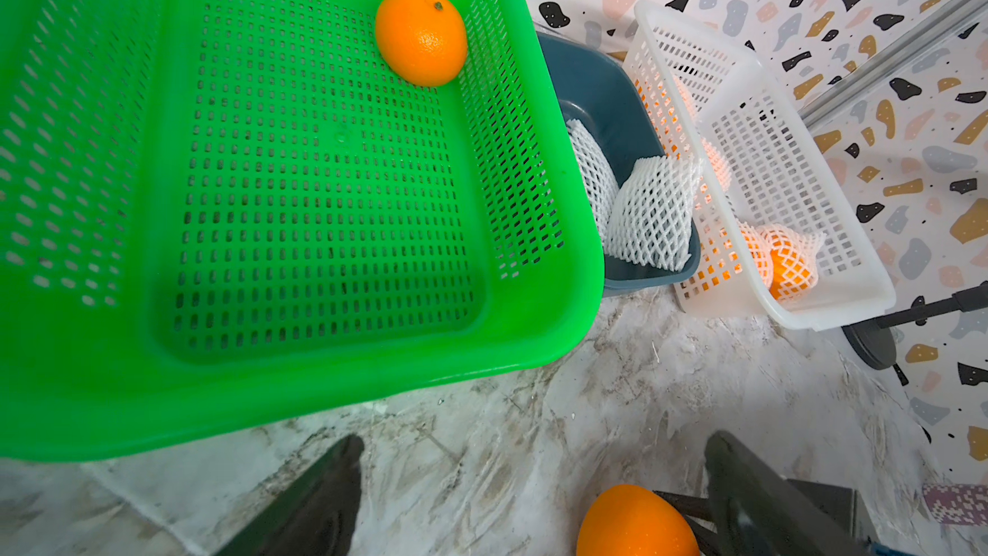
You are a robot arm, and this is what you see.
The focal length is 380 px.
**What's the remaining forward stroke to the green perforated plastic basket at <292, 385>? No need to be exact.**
4 centimeters

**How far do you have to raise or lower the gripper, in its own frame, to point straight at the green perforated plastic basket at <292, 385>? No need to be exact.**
down 2 centimeters

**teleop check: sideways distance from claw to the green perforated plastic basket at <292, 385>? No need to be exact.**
left 9 centimeters

